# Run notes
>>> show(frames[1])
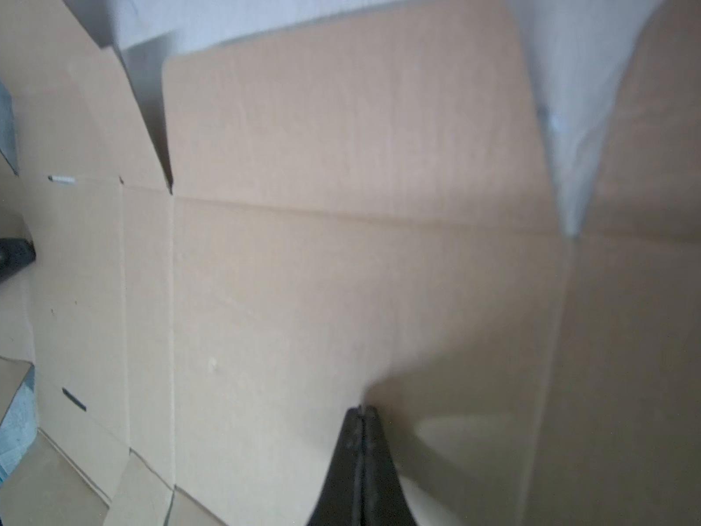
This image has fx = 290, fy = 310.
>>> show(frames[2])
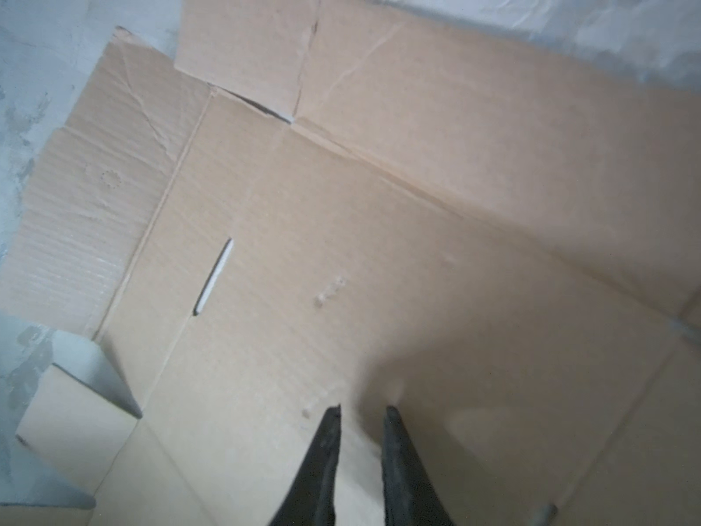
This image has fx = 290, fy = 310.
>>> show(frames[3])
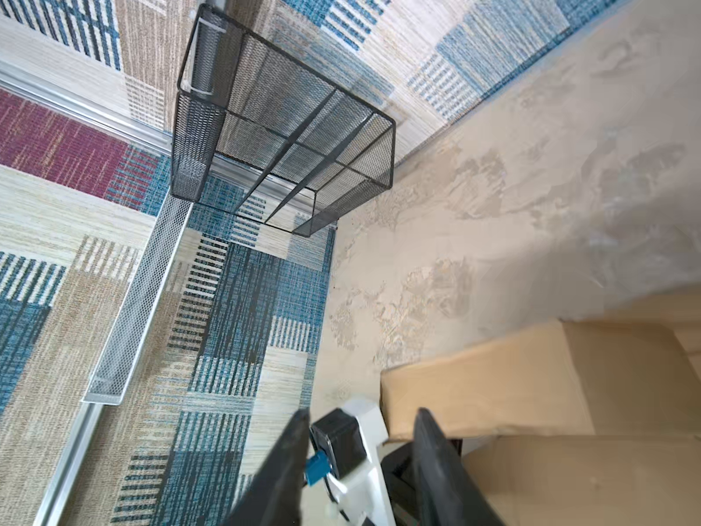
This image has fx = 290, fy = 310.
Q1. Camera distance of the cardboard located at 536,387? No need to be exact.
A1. 14 centimeters.

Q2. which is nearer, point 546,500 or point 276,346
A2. Point 546,500.

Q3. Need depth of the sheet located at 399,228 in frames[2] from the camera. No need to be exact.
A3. 11 centimeters.

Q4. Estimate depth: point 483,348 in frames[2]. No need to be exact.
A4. 9 centimeters.

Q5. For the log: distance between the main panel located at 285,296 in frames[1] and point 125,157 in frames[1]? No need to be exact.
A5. 11 centimeters.

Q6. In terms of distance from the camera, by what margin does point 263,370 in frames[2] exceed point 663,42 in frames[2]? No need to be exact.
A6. 4 centimeters.

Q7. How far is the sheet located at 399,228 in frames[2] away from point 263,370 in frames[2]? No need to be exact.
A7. 8 centimeters.

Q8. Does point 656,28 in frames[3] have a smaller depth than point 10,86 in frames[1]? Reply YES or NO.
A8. NO.

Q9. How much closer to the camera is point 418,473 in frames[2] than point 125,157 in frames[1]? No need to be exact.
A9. 8 centimeters.

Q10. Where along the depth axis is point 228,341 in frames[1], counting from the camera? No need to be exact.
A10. 13 centimeters.

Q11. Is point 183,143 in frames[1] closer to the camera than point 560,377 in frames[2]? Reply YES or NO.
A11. NO.

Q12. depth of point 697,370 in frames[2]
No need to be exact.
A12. 7 centimeters.

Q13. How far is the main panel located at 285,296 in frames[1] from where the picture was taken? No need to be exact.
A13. 11 centimeters.

